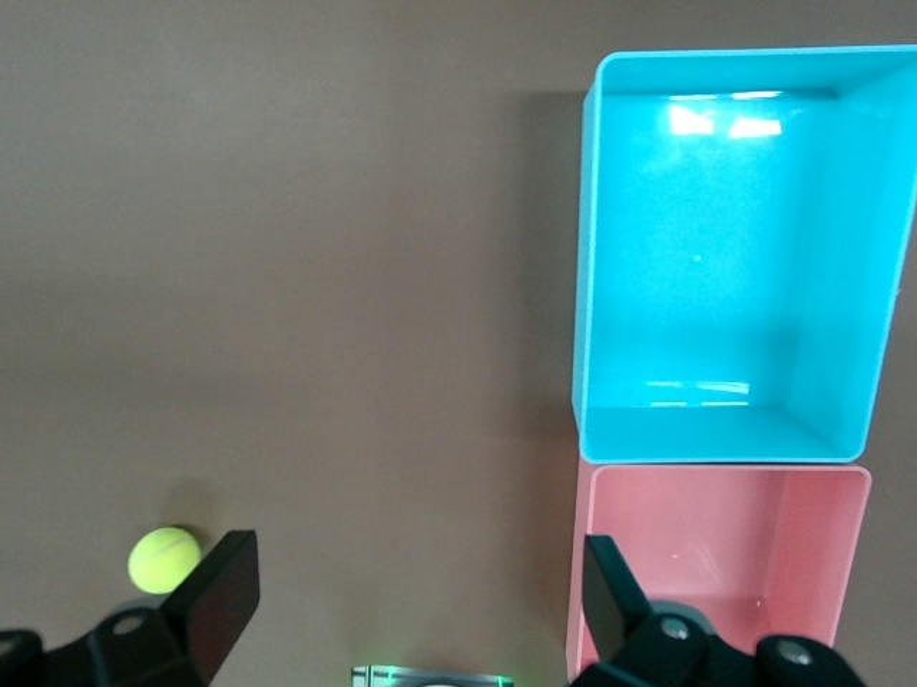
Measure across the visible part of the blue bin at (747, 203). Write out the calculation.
Real size ~ 32.1 cm
Edges: (745, 50), (745, 461)
Size in pixels = 461 - 50 = 411 px
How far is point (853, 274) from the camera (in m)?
0.464
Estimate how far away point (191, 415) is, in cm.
57.7
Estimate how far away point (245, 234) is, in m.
0.525
